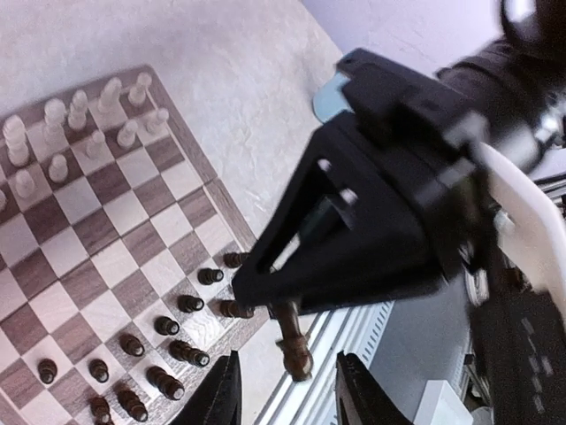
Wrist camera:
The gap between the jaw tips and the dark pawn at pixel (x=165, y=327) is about 15.2 centimetres.
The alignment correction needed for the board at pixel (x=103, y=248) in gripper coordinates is 14.2 centimetres to the left and 3.2 centimetres down.
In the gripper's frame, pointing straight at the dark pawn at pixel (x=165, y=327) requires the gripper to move down.
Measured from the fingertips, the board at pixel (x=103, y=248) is 18.8 centimetres away.
